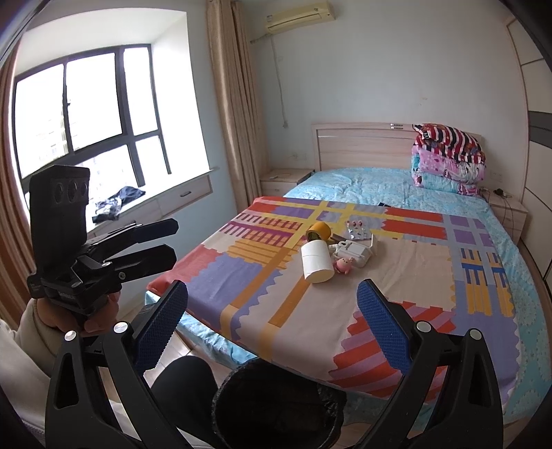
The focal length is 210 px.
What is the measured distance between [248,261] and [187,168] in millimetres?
1933

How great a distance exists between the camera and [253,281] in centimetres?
41.9

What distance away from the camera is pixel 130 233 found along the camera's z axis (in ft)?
0.615

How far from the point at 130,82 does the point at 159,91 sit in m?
0.389

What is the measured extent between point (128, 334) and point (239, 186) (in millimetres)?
2050

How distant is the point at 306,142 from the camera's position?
85.95 inches

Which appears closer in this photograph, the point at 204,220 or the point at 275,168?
the point at 204,220

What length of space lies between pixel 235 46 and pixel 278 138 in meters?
1.204

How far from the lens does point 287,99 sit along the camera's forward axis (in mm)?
2043

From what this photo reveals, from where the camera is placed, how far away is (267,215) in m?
0.669

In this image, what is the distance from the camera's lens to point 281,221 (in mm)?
619

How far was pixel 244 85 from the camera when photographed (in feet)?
5.932

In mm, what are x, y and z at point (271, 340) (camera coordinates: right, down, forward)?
(-7, 180, 297)

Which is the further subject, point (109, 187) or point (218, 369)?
point (109, 187)

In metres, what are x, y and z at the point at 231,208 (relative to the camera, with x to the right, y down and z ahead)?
(-0.450, -0.175, 2.109)

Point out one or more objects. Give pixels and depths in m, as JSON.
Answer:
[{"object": "black-lined trash bin", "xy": [276, 404], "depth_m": 0.369}]

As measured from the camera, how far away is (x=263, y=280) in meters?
0.419

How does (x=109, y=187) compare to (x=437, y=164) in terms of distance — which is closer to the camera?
(x=437, y=164)
